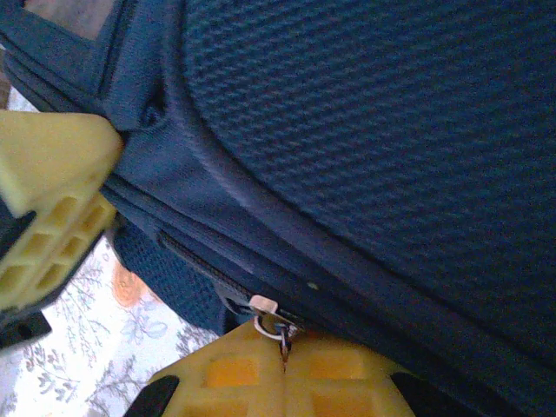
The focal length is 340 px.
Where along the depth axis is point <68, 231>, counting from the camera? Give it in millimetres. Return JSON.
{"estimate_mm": 110}
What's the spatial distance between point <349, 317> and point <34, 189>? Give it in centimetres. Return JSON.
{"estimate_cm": 8.4}
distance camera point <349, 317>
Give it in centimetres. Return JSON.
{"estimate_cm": 6.8}
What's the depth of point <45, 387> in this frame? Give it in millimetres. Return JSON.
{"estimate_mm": 276}
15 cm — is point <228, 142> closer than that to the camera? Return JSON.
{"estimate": true}
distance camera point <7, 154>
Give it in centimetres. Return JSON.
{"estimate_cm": 8.7}
